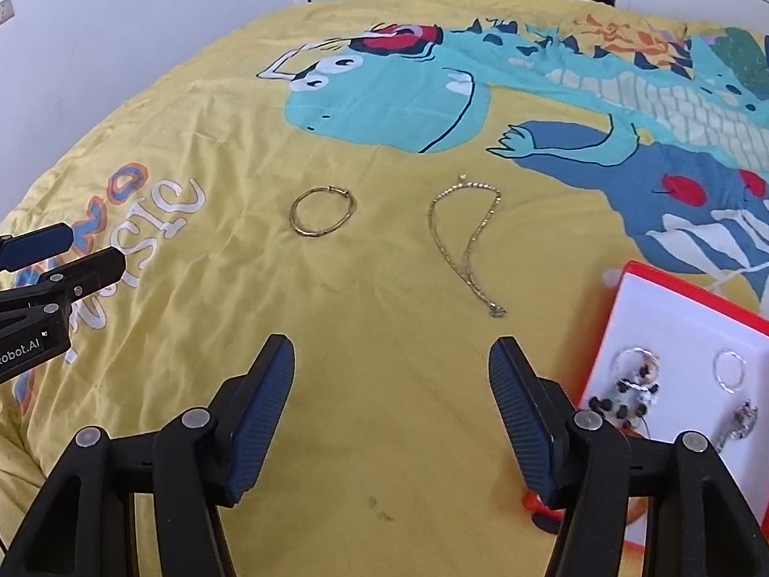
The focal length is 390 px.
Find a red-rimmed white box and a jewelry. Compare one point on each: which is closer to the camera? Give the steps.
Red-rimmed white box: pixel (665, 315), depth ≈ 27.3 cm
Jewelry: pixel (331, 189), depth ≈ 42.9 cm
Comparison: 27.3 < 42.9
Answer: red-rimmed white box
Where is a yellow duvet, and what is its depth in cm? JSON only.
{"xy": [714, 155], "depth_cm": 39.1}
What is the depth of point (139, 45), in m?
1.289
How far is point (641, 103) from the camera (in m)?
0.487
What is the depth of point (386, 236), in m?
0.376
